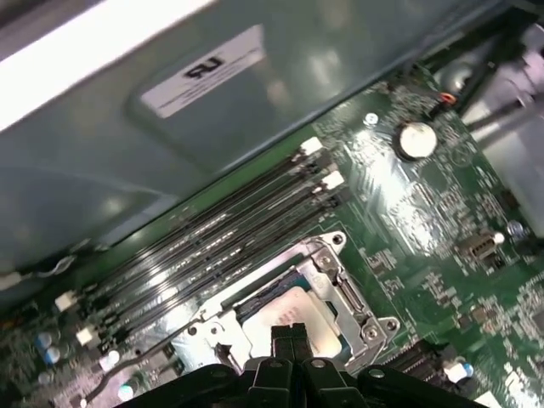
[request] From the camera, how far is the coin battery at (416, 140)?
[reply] 7.2 inches
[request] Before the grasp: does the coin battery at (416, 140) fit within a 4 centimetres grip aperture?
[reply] yep
